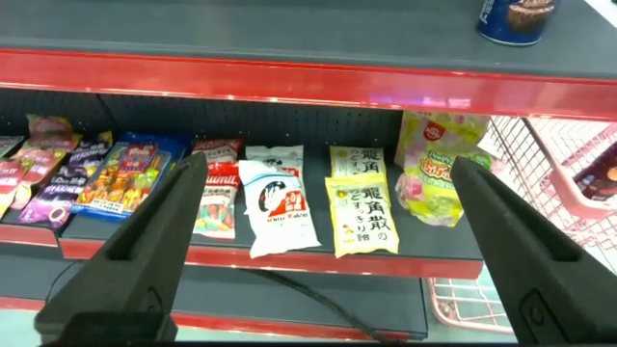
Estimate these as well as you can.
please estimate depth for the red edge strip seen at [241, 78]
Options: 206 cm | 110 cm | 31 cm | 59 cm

31 cm

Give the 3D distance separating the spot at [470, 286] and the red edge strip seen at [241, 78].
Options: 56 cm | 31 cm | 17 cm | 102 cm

102 cm

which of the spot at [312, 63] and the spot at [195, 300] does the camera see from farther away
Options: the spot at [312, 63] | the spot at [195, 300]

the spot at [195, 300]

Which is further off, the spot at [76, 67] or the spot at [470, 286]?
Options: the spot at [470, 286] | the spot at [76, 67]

the spot at [470, 286]

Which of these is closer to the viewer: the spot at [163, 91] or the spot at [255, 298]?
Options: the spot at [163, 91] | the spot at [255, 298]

the spot at [163, 91]

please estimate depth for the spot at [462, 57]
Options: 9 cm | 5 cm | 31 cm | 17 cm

31 cm

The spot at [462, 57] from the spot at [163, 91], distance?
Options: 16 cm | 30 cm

30 cm

